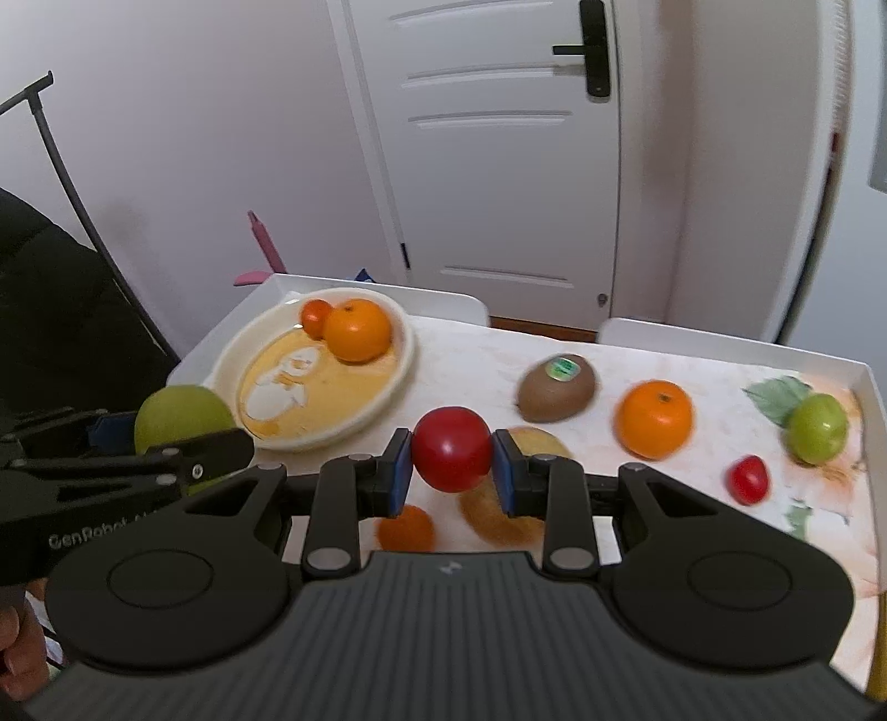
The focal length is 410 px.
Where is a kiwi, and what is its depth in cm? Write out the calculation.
Position in the image: (557, 389)
Edges: (517, 409), (594, 370)
Apparent span = sqrt((594 - 517)**2 + (409 - 370)**2) = 86 px
Real span ~ 6.3 cm
Distance from the camera = focal length * real span / apparent span = 410 * 6.3 / 86 = 30.0 cm
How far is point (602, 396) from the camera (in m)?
0.31
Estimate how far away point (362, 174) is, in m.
1.27
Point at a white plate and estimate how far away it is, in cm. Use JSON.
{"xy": [222, 361], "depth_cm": 36.1}
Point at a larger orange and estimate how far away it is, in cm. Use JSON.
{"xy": [358, 330], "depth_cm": 34.7}
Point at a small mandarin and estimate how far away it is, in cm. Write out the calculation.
Position in the image: (315, 318)
Edges: (308, 335), (320, 299)
Apparent span = sqrt((320 - 308)**2 + (335 - 299)**2) = 38 px
Real span ~ 3.7 cm
Distance from the camera = focal length * real span / apparent span = 410 * 3.7 / 38 = 39.9 cm
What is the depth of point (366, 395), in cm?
34.3
